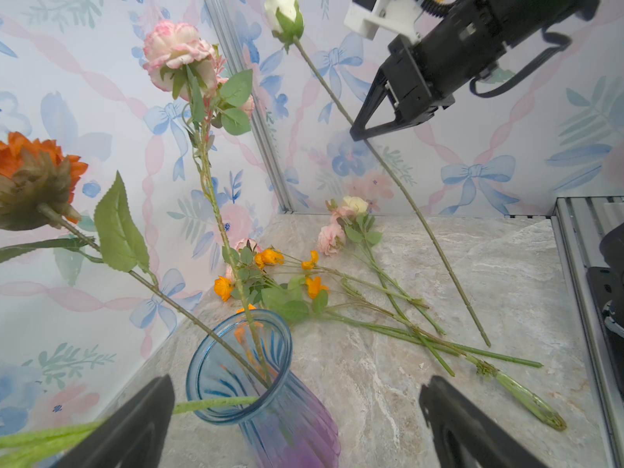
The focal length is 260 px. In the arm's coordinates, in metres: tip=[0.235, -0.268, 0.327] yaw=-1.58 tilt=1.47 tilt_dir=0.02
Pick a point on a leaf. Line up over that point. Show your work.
Leaf: pixel (123, 242)
Where the gripper would land: below the image
Gap right in the image: about -0.167 m
Gap up in the image: about 0.157 m
Image right, in the arm's axes = (cos(yaw), sin(yaw)) = (cos(-1.58), sin(-1.58)) = (-0.009, -1.000)
Image up, in the arm's axes = (-sin(yaw), cos(yaw)) = (1.000, -0.009)
Move = gap right * image right + gap up * image up = -0.167 * (-0.009, -1.000) + 0.157 * (1.000, -0.009) = (0.159, 0.166) m
New position = tip + move = (0.235, -0.268) + (0.159, 0.166) = (0.394, -0.102) m
Length of the move = sqrt(0.159^2 + 0.166^2) = 0.230 m
Lined up to begin with (within 0.02 m)? 0.230 >= 0.02, so no
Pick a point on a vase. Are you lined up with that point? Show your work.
Vase: pixel (286, 424)
Where the gripper would land: below the image
Gap right in the image: about -0.068 m
Gap up in the image: about 0.073 m
Image right, in the arm's axes = (cos(yaw), sin(yaw)) = (cos(-1.58), sin(-1.58)) = (-0.009, -1.000)
Image up, in the arm's axes = (-sin(yaw), cos(yaw)) = (1.000, -0.009)
Move = gap right * image right + gap up * image up = -0.068 * (-0.009, -1.000) + 0.073 * (1.000, -0.009) = (0.074, 0.067) m
New position = tip + move = (0.235, -0.268) + (0.074, 0.067) = (0.309, -0.201) m
Length of the move = sqrt(0.074^2 + 0.067^2) = 0.100 m
Lined up (within 0.02 m)? 0.100 >= 0.02, so no
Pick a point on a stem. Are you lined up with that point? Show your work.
Stem: pixel (45, 208)
Where the gripper would land: below the image
Gap right in the image: about -0.211 m
Gap up in the image: about 0.159 m
Image right, in the arm's axes = (cos(yaw), sin(yaw)) = (cos(-1.58), sin(-1.58)) = (-0.009, -1.000)
Image up, in the arm's axes = (-sin(yaw), cos(yaw)) = (1.000, -0.009)
Move = gap right * image right + gap up * image up = -0.211 * (-0.009, -1.000) + 0.159 * (1.000, -0.009) = (0.161, 0.210) m
New position = tip + move = (0.235, -0.268) + (0.161, 0.210) = (0.396, -0.058) m
Length of the move = sqrt(0.161^2 + 0.210^2) = 0.265 m
Lined up (within 0.02 m)? 0.265 >= 0.02, so no
